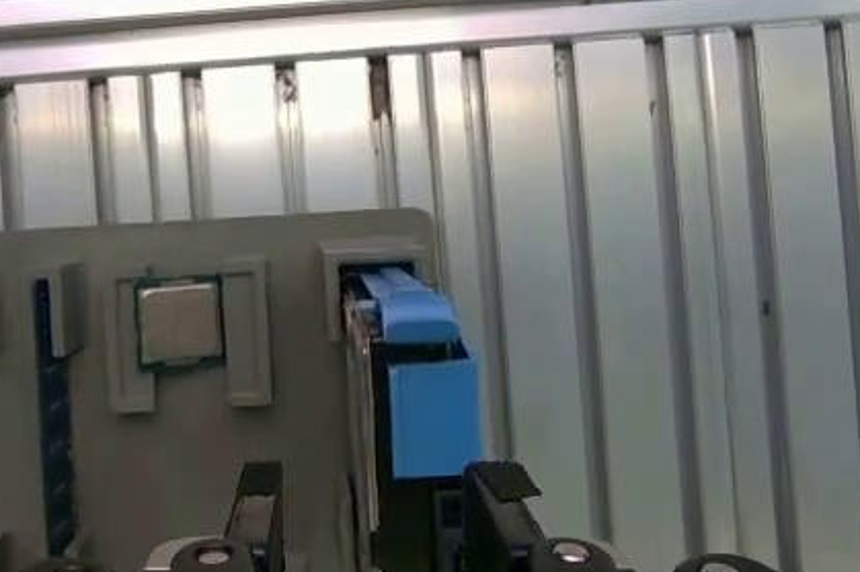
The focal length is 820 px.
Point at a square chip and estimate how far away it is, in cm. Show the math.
Location: (177, 327)
Edges: (176, 282), (182, 366)
Apparent span = √((182 - 176)² + (366 - 282)²) = 84 px
True span ≈ 3.4 cm
Depth = focal length · true span / apparent span = 820 · 3.4 / 84 = 33.2 cm
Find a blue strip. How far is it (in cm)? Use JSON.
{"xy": [48, 402], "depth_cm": 31.5}
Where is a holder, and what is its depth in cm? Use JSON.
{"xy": [292, 249], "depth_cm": 33.8}
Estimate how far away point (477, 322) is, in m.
0.35
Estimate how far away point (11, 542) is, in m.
0.33
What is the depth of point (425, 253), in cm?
34.2
